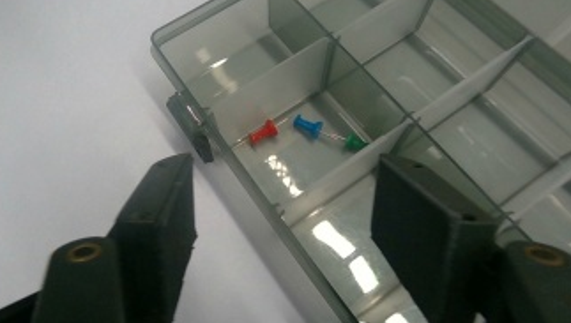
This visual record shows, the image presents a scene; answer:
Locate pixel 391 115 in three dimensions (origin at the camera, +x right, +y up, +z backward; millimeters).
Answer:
(42, 19, -160)

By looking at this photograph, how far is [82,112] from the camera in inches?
7.70

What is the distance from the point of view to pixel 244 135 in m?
0.19

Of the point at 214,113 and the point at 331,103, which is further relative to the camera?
the point at 331,103

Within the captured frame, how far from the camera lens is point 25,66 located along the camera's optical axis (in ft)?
0.67

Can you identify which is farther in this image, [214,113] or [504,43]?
[504,43]

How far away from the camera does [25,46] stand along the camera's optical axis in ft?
0.69

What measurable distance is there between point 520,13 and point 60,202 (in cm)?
25.8

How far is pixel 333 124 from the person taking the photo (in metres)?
0.19

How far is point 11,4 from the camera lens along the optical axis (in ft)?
0.73

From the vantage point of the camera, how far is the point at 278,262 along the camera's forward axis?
0.555ft

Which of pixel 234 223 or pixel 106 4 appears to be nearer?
pixel 234 223

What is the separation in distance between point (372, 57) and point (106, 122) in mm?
143

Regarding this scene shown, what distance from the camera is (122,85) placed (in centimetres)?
20.2

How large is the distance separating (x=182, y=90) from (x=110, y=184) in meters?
0.06

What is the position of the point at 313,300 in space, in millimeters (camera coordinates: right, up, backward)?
(12, -59, -163)

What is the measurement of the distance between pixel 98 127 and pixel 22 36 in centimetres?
8.4
